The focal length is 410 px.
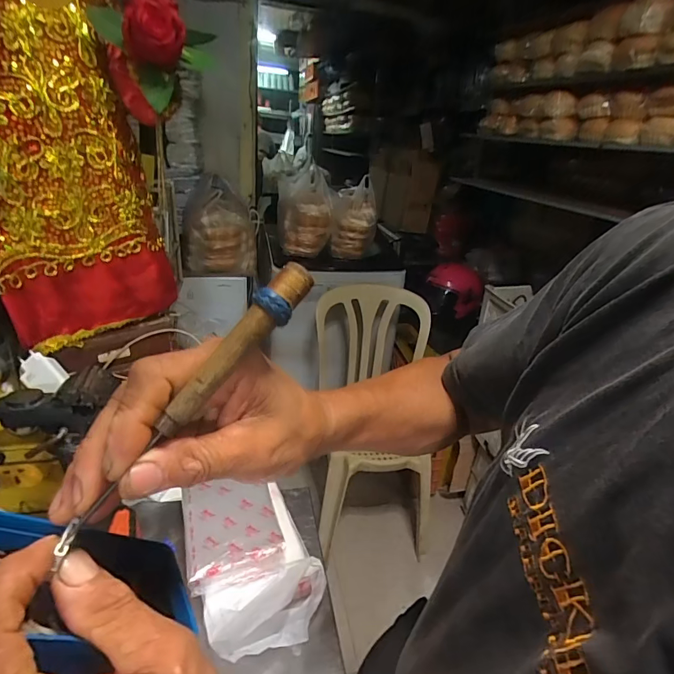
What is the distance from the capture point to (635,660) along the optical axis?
156 millimetres

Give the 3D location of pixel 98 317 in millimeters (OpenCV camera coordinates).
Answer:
(-402, -33, 694)

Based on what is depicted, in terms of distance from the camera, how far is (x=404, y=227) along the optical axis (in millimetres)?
1890

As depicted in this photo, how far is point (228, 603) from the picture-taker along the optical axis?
523 millimetres

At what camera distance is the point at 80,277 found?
0.65 meters

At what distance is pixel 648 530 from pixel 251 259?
1.63m

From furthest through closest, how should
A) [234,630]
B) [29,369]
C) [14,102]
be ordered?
1. [29,369]
2. [14,102]
3. [234,630]

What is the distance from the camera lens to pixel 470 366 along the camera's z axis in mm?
336

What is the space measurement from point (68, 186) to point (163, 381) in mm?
569

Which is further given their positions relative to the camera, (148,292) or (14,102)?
(148,292)

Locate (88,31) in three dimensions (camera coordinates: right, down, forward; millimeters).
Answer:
(-345, -423, 571)

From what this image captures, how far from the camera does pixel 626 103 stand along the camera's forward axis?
83.4 cm

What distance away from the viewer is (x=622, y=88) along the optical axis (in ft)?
2.56

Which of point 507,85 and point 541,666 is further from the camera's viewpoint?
point 507,85

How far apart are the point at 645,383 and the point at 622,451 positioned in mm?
34

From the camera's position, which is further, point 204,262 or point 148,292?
point 204,262

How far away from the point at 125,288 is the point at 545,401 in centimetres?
67.0

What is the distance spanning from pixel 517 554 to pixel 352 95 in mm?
2752

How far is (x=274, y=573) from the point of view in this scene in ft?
1.81

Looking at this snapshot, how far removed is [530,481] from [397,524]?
4.925ft

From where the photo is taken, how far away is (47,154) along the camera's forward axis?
1.854 ft

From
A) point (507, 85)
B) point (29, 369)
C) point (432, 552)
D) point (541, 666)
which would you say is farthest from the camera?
point (432, 552)

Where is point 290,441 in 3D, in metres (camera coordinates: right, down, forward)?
(-0.024, 0.054, 0.212)
